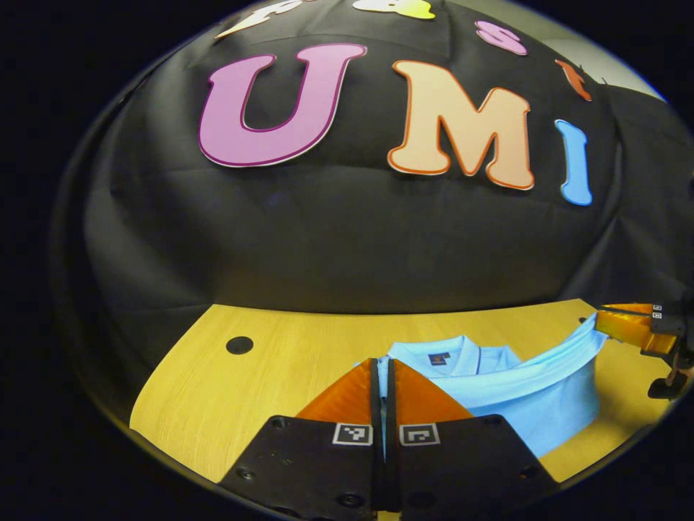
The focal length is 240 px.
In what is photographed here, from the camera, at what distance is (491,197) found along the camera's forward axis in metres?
0.366

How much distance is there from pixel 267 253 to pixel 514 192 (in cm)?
50.1

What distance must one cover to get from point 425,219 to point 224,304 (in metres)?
0.453

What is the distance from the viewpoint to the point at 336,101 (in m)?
0.307

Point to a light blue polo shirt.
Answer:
[530, 409]

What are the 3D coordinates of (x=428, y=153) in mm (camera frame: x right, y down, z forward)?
(131, -212, 340)

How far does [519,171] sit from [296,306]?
554mm

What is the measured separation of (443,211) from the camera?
379mm

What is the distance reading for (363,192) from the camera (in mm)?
369

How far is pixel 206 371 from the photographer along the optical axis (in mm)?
274

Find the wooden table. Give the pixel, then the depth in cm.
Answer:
(270, 362), 31.4 cm

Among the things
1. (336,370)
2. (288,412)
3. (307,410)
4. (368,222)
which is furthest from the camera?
(368,222)

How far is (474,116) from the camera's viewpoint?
0.308 m

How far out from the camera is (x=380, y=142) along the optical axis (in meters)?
0.337

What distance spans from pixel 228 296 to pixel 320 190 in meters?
0.304

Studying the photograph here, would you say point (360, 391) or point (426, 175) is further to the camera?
point (426, 175)

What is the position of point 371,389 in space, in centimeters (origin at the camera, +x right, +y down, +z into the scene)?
(1.0, 7.5, 10.1)

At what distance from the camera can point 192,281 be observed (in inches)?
16.58

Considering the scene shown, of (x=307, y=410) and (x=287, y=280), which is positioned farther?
(x=287, y=280)
